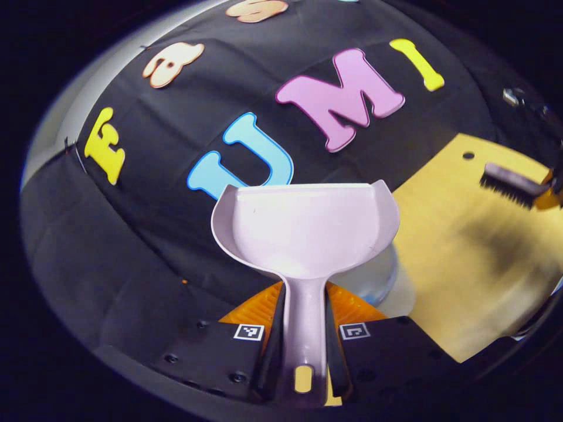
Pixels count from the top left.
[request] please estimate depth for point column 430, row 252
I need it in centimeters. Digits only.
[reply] 24.2
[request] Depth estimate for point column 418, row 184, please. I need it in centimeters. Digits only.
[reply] 36.4
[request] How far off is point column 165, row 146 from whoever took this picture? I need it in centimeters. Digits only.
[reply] 36.6
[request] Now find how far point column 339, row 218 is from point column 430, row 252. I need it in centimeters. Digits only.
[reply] 22.6
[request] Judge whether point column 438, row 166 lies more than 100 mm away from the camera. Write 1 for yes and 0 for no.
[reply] 1
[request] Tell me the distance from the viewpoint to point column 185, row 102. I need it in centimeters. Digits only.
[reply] 31.3
